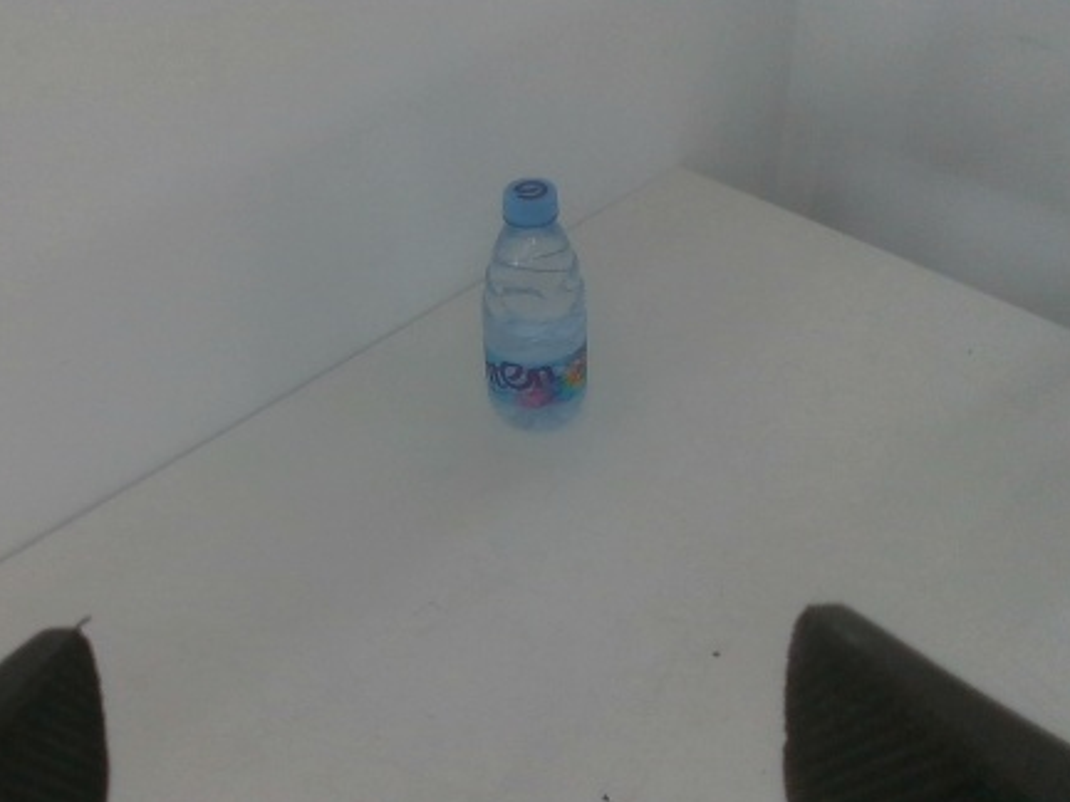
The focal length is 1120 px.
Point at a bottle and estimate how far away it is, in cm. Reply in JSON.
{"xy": [533, 310], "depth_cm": 65.5}
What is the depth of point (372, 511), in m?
0.701
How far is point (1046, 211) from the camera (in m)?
0.845
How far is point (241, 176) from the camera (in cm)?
67.2
